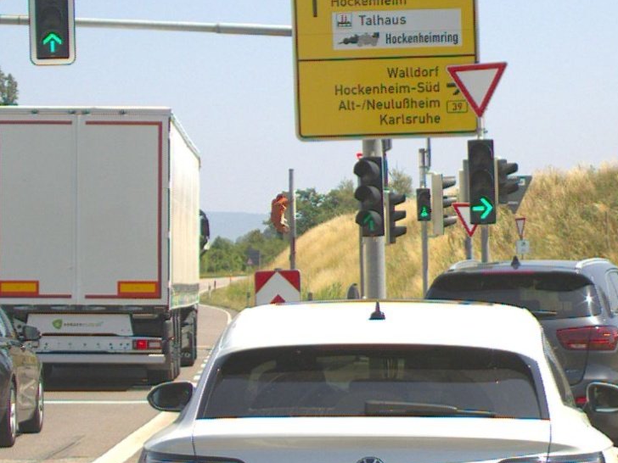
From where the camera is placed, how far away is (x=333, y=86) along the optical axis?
41611mm

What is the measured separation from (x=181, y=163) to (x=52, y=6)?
3.14 meters

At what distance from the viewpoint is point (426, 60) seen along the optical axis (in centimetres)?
4163

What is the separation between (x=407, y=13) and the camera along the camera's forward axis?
137ft

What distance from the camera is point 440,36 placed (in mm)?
41593

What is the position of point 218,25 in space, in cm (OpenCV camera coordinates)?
(-130, -294, 4193)

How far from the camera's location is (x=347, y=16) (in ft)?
136

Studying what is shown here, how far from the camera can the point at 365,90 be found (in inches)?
1638

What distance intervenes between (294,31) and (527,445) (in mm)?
32576

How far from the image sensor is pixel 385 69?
4163 cm

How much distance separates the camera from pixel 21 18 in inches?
1650

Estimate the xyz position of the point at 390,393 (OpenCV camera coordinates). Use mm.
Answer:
(275, 548, 9888)

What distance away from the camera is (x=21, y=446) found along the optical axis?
26.1 metres

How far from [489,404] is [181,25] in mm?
32461

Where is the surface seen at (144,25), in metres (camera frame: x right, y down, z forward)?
(-2.36, -2.95, 41.96)
